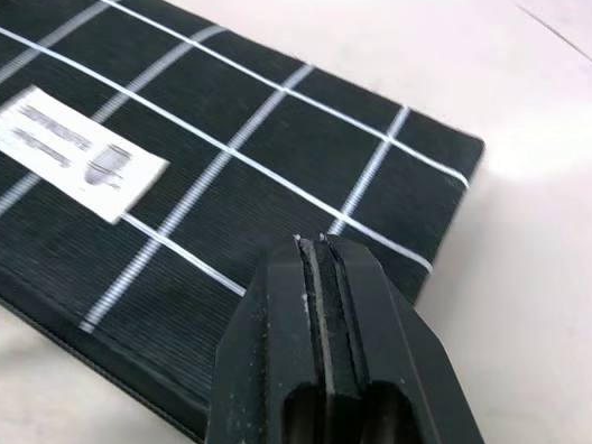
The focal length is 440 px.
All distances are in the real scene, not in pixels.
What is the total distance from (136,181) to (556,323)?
0.472 feet

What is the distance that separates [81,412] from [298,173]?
0.315ft

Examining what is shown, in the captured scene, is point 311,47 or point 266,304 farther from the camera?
point 311,47

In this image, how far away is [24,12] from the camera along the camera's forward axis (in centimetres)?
16.7

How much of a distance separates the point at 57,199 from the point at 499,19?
23.0 cm

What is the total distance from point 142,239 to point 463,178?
112mm

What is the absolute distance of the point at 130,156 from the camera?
0.14 m

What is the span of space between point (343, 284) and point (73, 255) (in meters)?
0.09

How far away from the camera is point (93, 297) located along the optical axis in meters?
0.12

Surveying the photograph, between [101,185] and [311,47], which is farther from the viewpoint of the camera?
[311,47]

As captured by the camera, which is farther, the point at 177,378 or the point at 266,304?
the point at 177,378

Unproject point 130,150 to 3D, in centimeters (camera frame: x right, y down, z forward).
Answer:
(-5.5, -2.4, 14.4)

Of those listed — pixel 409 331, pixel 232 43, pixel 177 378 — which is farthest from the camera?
pixel 232 43

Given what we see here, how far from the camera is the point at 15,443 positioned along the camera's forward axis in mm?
112

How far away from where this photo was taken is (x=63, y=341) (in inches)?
4.75

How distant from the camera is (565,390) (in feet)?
0.46

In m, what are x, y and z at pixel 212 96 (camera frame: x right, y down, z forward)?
(-0.031, -0.046, 0.160)

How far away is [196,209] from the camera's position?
0.452 ft

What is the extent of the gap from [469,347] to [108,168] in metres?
0.13

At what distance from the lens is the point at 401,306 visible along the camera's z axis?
2.86 inches

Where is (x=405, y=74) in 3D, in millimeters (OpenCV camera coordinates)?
(50, -68, 203)

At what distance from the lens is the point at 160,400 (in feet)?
0.39

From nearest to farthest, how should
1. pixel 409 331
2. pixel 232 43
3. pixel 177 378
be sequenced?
1. pixel 409 331
2. pixel 177 378
3. pixel 232 43
